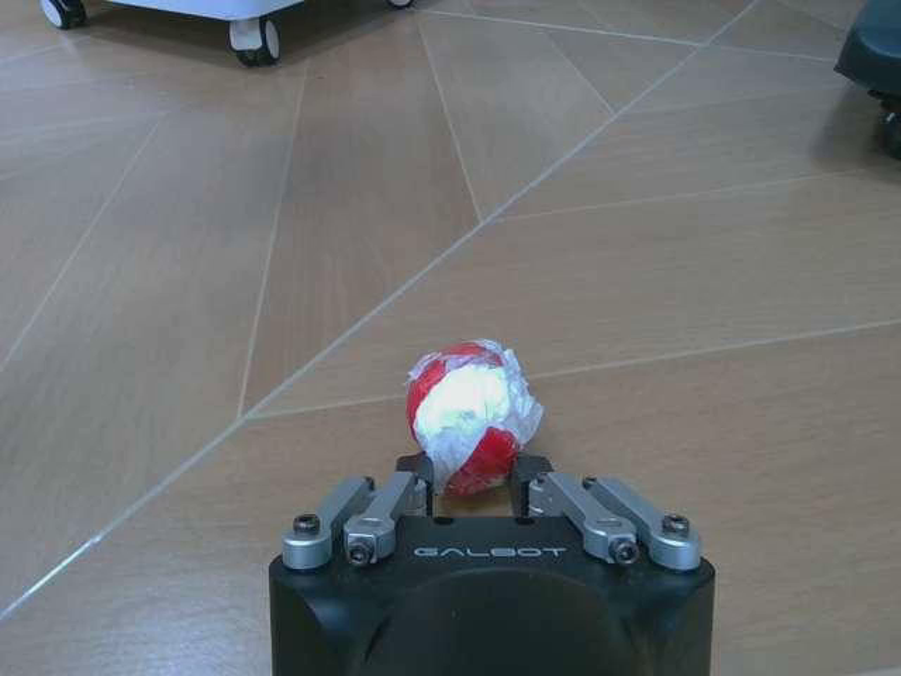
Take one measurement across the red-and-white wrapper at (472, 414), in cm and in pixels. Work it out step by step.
Actual size ≈ 4.5 cm
Endpoints: (415, 443), (528, 388)
Size in the image = sqrt((528 - 415)^2 + (443 - 388)^2) = 126 px
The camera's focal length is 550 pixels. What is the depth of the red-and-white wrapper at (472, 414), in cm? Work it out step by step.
Distance from the camera = focal length * actual size / size in the image = 550 * 4.5 / 126 = 19.6 cm
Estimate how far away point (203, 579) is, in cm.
21.0
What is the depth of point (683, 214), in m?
0.353
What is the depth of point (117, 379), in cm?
29.3
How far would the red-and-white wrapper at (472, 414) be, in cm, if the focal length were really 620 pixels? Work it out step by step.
Distance from the camera = focal length * actual size / size in the image = 620 * 4.5 / 126 = 22.1 cm
